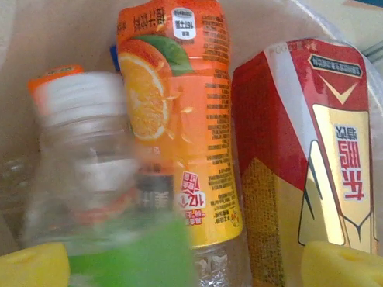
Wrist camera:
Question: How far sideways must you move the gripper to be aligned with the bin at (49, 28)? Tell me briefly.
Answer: 7.0 centimetres to the left, more or less.

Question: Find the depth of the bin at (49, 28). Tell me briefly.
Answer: Roughly 15.5 centimetres from the viewpoint.

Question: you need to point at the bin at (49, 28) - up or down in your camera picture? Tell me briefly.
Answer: Up, toward the bin at (49, 28).

